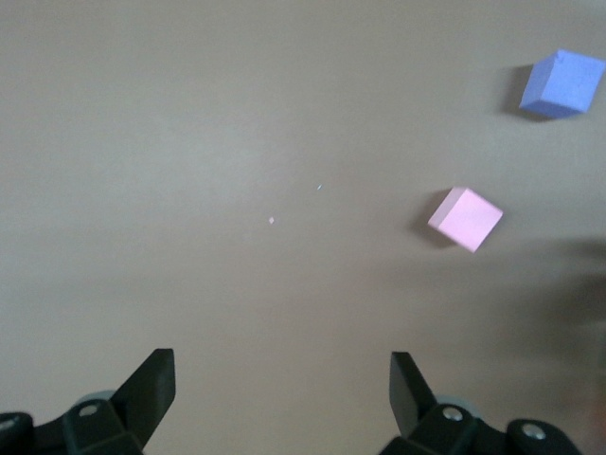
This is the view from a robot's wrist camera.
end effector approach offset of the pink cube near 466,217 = 33 centimetres
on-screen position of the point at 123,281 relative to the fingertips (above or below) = Above
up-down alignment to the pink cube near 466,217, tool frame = Up: 5 centimetres
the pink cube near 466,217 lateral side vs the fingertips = Right
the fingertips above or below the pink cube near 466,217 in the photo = Below
